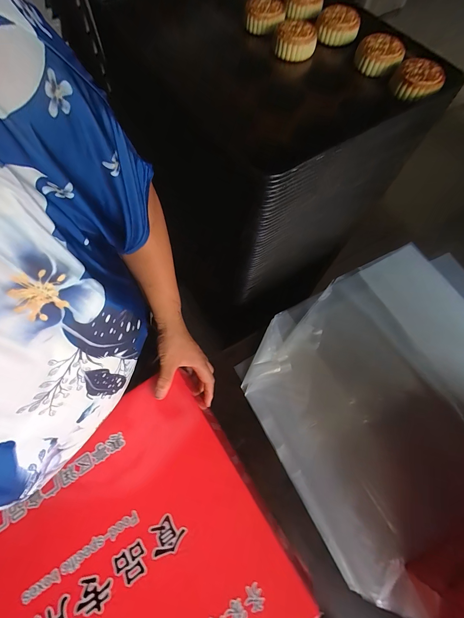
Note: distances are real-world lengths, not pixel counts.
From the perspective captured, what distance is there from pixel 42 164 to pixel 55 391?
0.188m

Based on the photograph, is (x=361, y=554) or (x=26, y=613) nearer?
(x=26, y=613)

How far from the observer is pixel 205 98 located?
566 mm

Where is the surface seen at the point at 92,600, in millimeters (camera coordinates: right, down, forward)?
(-161, 337, 320)

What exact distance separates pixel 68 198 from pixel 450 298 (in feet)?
2.381

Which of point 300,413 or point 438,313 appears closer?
point 300,413

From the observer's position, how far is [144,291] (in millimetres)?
417

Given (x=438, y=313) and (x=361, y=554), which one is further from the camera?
(x=438, y=313)

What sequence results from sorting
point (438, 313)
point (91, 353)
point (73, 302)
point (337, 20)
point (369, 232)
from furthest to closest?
point (369, 232) → point (438, 313) → point (337, 20) → point (91, 353) → point (73, 302)

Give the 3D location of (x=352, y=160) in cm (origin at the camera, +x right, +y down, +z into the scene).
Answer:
(17.4, -21.6, 40.2)

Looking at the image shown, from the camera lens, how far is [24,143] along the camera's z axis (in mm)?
152

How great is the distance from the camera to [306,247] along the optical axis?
623mm

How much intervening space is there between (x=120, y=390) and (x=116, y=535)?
17.8 centimetres

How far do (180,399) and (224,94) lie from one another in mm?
580

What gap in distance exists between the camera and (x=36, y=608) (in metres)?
0.322

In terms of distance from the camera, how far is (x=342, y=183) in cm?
45.6

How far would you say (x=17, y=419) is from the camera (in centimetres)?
23.7

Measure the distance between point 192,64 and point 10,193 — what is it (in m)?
0.578

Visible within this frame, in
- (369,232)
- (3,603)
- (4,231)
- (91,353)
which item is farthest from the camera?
(369,232)

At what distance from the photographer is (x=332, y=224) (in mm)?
608

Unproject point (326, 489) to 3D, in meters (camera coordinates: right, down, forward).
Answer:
(0.166, 0.318, 0.487)

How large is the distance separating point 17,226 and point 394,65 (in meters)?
0.586

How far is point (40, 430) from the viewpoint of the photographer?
26.6 cm
